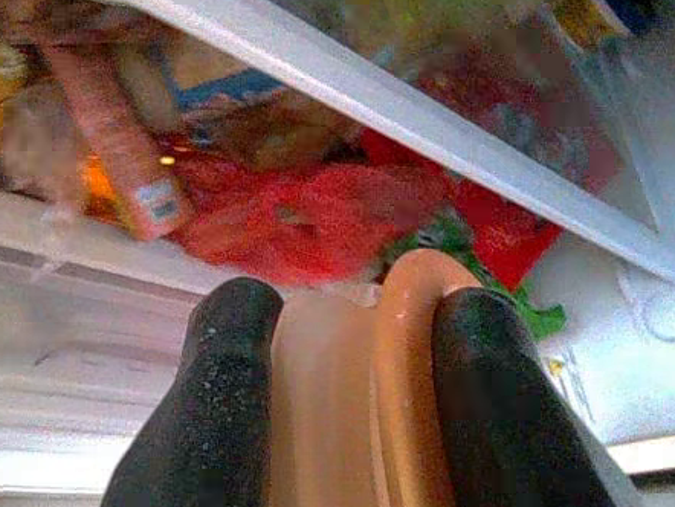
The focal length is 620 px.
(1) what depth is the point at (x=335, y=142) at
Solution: 48.0 cm.
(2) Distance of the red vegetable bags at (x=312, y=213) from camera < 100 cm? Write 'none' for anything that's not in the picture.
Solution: Yes.
